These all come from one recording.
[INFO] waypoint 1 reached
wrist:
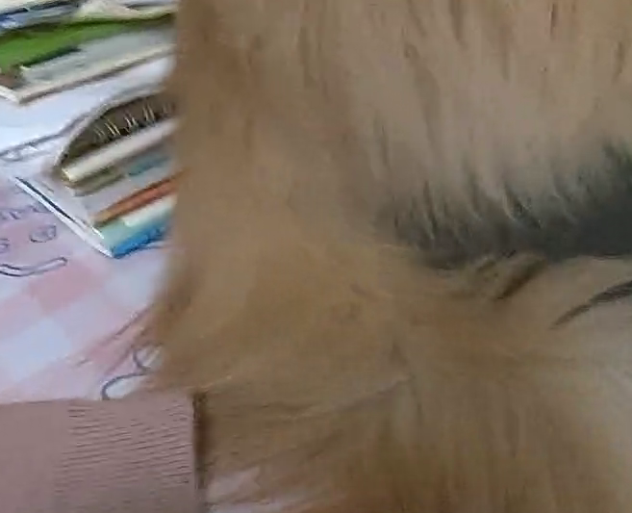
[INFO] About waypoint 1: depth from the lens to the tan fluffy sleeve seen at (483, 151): 0.17 m
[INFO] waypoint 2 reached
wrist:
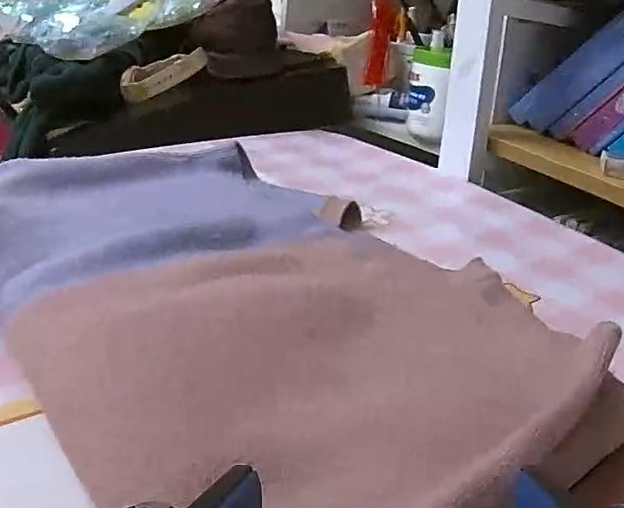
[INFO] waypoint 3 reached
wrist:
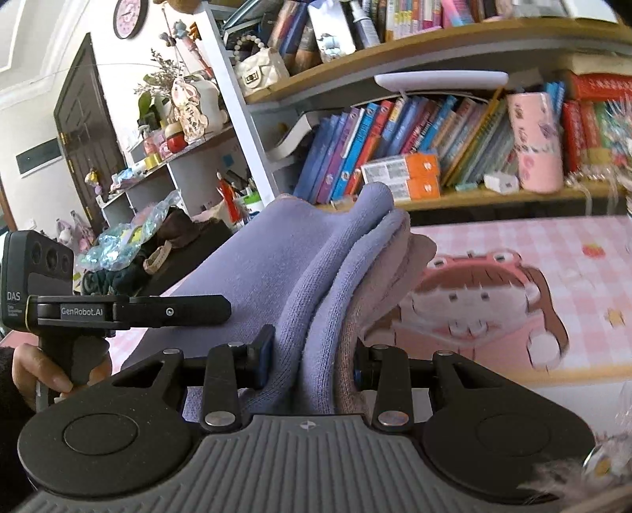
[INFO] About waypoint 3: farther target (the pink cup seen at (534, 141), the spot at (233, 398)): The pink cup seen at (534, 141)
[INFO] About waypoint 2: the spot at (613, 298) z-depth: 0.36 m
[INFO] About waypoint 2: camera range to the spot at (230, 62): 0.67 m
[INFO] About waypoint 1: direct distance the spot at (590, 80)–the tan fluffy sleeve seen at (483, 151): 0.03 m
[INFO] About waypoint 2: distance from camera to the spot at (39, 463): 0.21 m
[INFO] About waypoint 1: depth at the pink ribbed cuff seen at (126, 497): 0.18 m
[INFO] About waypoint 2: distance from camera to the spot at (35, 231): 0.29 m
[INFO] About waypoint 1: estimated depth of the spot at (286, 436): 0.19 m
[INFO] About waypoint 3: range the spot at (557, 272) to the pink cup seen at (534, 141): 0.22 m
